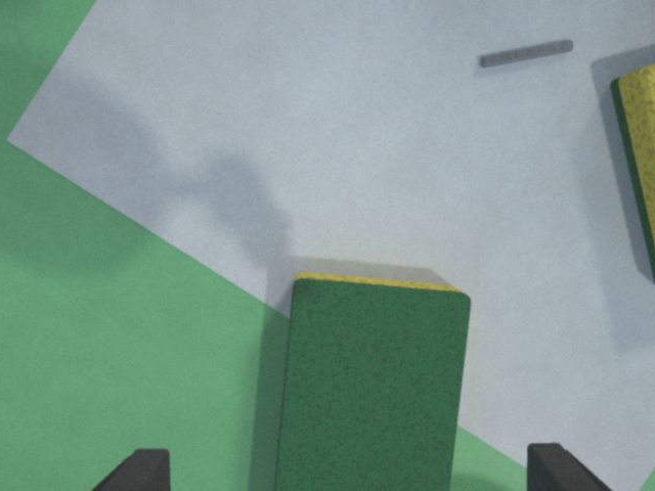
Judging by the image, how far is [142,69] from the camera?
23.5cm

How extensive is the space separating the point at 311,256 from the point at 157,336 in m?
0.07

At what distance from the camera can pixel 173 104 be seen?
0.777 feet

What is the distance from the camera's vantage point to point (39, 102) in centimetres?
23.6

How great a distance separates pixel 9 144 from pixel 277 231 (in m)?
0.11

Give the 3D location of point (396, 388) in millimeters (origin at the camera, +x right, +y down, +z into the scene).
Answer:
(27, 55, 222)

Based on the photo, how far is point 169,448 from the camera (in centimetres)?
24.8

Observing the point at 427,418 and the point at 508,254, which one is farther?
the point at 508,254

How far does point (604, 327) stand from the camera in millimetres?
248

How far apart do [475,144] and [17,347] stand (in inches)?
8.05

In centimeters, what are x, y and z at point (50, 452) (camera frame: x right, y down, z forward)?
(-11.3, 8.5, 24.7)

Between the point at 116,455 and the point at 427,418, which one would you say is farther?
the point at 116,455

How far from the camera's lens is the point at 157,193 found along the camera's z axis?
0.785ft

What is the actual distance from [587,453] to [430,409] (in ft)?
0.28

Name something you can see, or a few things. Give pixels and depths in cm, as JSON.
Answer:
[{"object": "sponge", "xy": [370, 385], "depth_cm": 22.2}]

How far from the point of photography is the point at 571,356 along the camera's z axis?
9.79 inches

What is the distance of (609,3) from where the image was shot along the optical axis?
237 millimetres
